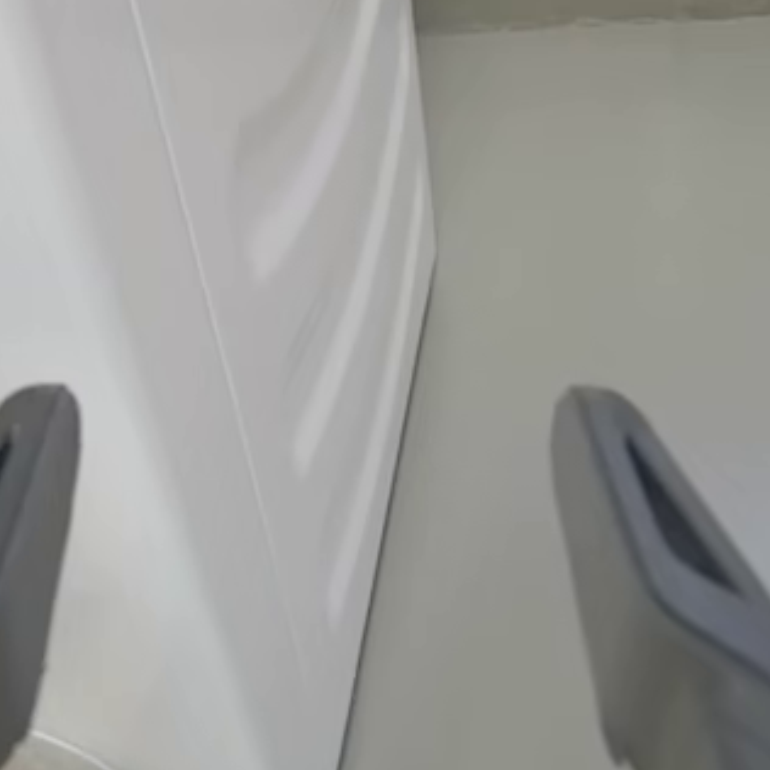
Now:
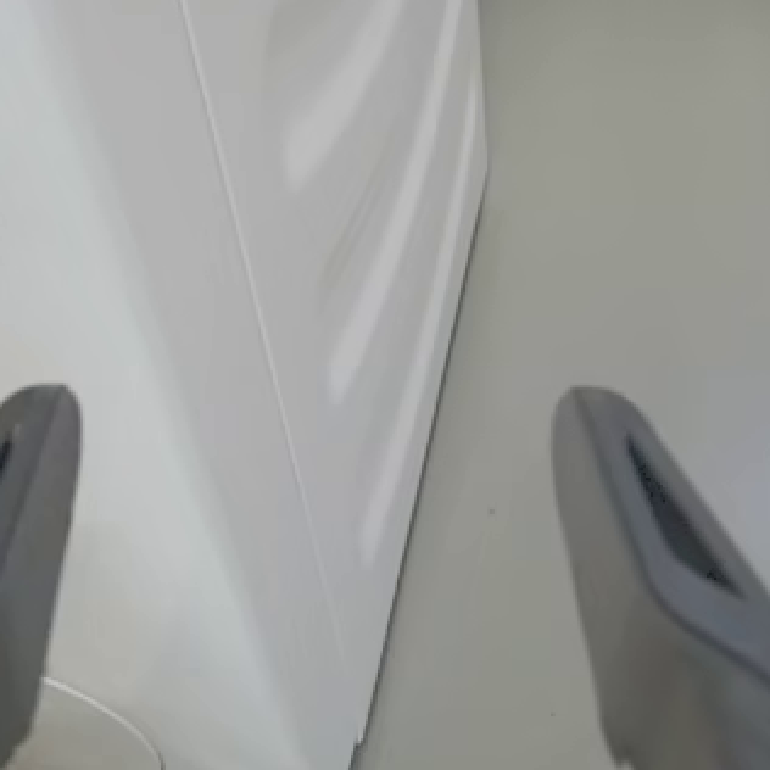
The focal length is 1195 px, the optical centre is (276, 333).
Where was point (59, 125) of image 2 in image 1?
[65, 239]
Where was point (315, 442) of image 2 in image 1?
[283, 507]
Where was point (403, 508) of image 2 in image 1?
[366, 570]
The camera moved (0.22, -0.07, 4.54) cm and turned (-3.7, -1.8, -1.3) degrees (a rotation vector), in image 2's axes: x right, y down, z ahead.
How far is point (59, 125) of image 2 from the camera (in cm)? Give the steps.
In image 1: (65, 239)
Lens distortion: small
Without the rotation = (65, 239) rotated by (3.7, 1.8, 1.3) degrees = (105, 157)
Parallax in x = 105 - 59 = 46 px
Pixels from centre = 105 - 276 = -171 px
Depth = (focal length · move right - pixels from centre · move ahead) / parallax = (1195 · 0.22 - (-171) · 4.54) / 46 = (262.9 - (-776.34)) / 46 = 1039.24 / 46 = 22.6 cm
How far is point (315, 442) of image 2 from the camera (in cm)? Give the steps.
In image 1: (283, 507)
Lens distortion: small
Without the rotation = (283, 507) rotated by (3.7, 1.8, 1.3) degrees = (317, 429)
Parallax in y = 429 - 442 = -13 px
Pixels from centre = 429 - 333 = 96 px
Depth = (focal length · move down - pixels from centre · move ahead) / parallax = (1195 · (-0.07) - 96 · 4.54) / (-13) = (-83.65 - 435.84) / (-13) = -519.49 / (-13) = 40.0 cm
